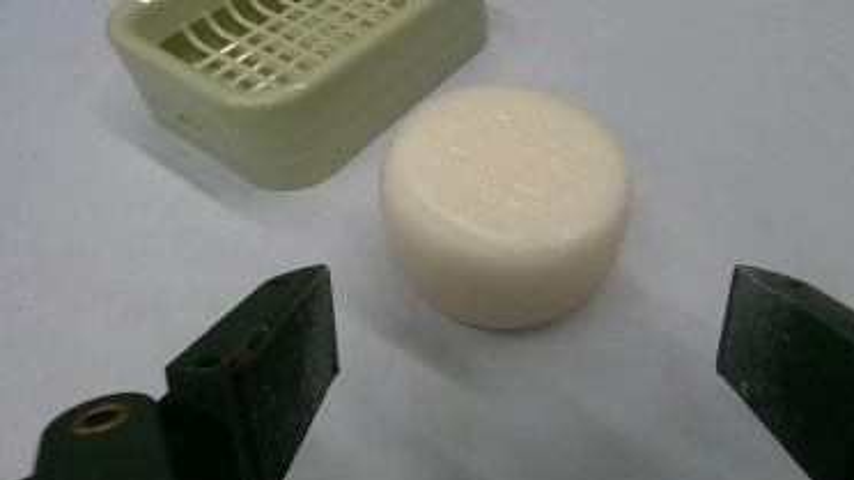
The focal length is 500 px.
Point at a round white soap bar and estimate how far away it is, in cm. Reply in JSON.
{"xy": [508, 189], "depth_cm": 11.8}
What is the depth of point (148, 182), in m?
0.17
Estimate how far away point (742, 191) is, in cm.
17.0
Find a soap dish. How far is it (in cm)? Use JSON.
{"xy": [285, 86], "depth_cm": 14.3}
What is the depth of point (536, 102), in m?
0.13
